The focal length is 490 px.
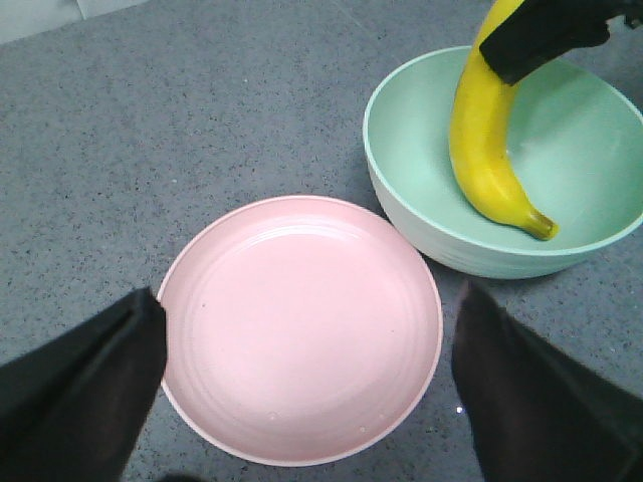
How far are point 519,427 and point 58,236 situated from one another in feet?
1.346

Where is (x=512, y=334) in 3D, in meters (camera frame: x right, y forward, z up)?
(0.035, 0.091, -0.021)

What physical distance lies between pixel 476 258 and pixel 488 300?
209 mm

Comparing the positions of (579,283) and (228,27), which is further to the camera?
(228,27)

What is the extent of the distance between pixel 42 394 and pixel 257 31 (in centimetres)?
56.5

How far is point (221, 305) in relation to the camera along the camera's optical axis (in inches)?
14.37

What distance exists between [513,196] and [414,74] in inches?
4.81

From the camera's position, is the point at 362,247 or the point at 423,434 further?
the point at 362,247

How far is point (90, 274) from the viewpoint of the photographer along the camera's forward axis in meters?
0.387

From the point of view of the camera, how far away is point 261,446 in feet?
0.962

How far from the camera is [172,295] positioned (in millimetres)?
352

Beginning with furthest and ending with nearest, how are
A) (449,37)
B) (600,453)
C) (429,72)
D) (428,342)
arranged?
(449,37)
(429,72)
(428,342)
(600,453)

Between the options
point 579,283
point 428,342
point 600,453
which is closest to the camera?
point 600,453

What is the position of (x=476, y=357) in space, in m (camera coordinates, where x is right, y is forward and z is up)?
(0.032, 0.103, -0.029)

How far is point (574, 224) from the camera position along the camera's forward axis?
14.30 inches

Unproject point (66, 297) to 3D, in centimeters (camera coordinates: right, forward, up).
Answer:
(-19.3, 37.6, -6.0)

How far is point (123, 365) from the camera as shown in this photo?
0.089m

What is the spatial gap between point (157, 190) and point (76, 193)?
0.230 feet

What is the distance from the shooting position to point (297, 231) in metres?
0.398

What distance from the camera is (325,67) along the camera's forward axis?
1.763ft

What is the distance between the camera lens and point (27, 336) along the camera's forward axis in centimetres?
35.7

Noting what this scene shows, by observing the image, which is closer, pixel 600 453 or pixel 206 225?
pixel 600 453

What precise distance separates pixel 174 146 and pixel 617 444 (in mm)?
453
